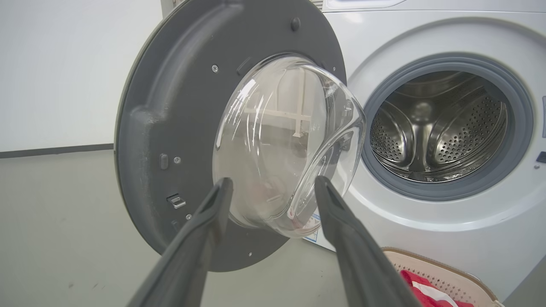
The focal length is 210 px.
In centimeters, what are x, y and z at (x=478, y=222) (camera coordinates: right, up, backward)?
(51.3, -14.1, -49.9)

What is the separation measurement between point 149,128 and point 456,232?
706 millimetres

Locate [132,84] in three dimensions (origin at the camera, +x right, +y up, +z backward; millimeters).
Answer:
(-132, 76, -187)

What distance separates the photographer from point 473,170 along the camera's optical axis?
1.605 feet

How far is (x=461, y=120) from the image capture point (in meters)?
0.723

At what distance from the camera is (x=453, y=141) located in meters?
0.765

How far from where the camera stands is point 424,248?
1.903ft

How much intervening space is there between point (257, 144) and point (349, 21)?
417 millimetres

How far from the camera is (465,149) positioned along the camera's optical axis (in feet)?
2.449

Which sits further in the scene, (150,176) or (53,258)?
(53,258)

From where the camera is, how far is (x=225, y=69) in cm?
23.3

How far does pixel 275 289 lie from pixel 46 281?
0.736 metres

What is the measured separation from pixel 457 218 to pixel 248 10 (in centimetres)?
66.8

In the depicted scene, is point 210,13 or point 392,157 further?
point 392,157

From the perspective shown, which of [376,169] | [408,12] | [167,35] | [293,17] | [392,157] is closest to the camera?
[167,35]

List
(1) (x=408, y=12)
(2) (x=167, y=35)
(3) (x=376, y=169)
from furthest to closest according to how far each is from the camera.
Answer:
(3) (x=376, y=169) → (1) (x=408, y=12) → (2) (x=167, y=35)

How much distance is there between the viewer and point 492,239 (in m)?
0.485

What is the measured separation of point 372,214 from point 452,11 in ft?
1.679

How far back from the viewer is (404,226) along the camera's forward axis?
1.911ft

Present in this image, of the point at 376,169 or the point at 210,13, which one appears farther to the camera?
the point at 376,169

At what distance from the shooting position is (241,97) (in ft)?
0.834

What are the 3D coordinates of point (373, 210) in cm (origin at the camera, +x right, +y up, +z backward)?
(29.5, -13.3, -61.4)

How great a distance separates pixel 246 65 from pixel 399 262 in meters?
0.685
